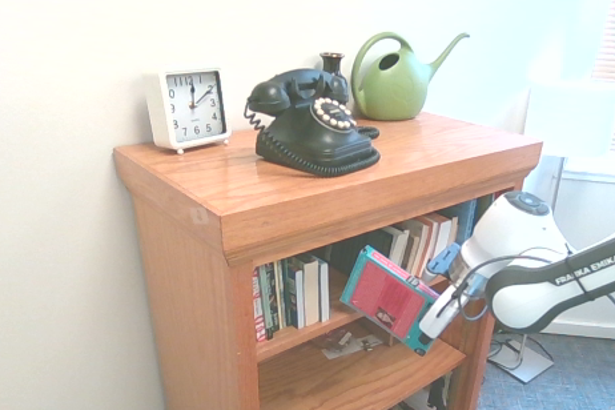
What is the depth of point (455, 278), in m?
0.87
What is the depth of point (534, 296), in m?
0.70
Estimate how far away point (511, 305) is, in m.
0.72
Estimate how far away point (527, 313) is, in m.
0.71
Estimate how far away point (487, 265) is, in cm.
82.8
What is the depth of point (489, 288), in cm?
75.6
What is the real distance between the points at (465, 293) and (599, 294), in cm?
24.1
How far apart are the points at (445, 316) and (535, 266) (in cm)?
17.7
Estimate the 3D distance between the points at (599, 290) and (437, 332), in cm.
27.3
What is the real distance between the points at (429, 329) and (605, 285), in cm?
29.2
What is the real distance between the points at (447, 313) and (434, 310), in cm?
2.2
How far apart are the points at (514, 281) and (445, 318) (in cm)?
16.1
